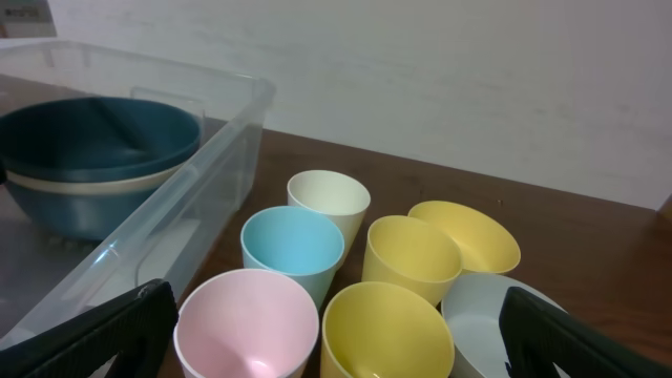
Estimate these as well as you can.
L/R offset to the yellow bowl at (488, 246) from the tips?
178 millimeters to the right.
Which way is the yellow cup at (385, 332) from the hand, and how far along each of the hand's axes?
37 millimeters to the right, 121 millimeters down, 103 millimeters forward.
gripper pushed 300 millimeters where it points... still short of the container at (59, 264)?
No.
Estimate the vertical offset, in the end effector's frame, from the end-effector axis to the pink cup at (246, 331).
119 millimeters down.
How far ahead of your fingertips is the yellow bowl at (488, 246), counting only the way the gripper faces?
Roughly 257 millimeters.
The pink cup at (246, 331) sideways from the fingers: how far?
61 millimeters to the left.
